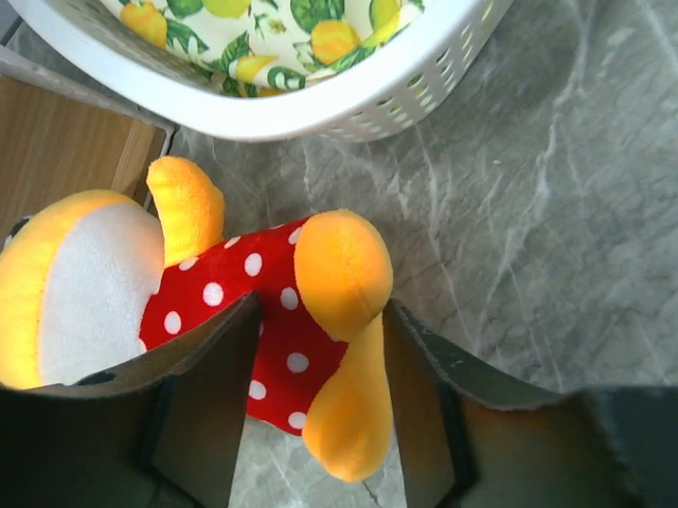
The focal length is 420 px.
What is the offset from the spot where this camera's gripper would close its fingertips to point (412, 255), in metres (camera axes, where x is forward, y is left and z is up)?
(0.038, -0.040, 0.018)

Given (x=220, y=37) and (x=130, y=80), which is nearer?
(x=130, y=80)

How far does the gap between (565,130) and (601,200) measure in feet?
0.105

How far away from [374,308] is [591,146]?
113 millimetres

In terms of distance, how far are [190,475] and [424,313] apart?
0.123 meters

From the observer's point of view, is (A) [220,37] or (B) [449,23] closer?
(B) [449,23]

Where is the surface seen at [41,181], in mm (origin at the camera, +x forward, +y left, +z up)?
(271, 196, 50)

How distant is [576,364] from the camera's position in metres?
0.159

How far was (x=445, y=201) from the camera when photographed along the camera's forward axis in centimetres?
18.4

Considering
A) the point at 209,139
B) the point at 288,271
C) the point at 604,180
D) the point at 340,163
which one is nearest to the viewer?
the point at 288,271

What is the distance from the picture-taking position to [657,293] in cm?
15.1

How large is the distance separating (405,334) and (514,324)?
0.084 metres

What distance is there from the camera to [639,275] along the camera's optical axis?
0.154 meters

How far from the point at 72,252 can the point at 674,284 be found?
0.739ft

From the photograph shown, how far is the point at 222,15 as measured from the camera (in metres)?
0.178

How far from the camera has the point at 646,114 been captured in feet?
0.516

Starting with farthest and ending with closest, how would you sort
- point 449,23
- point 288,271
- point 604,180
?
point 604,180
point 288,271
point 449,23

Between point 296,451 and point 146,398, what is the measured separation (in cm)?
15.5

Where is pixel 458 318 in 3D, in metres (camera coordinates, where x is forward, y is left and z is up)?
(0.177, -0.052, -0.026)

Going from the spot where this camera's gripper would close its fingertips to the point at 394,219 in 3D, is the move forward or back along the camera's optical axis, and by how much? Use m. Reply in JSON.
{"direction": "forward", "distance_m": 0.043}

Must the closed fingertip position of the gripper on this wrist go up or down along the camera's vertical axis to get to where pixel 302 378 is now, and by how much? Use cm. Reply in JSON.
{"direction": "down", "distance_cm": 2.5}

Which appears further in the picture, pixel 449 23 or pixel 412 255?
pixel 412 255

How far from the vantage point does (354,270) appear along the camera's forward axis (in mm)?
127

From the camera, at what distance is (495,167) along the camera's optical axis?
0.580 ft

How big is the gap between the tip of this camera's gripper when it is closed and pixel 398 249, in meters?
0.057

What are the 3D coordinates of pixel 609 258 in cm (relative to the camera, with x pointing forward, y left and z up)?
(15.8, -10.5, -0.1)

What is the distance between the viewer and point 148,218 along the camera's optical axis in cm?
18.3
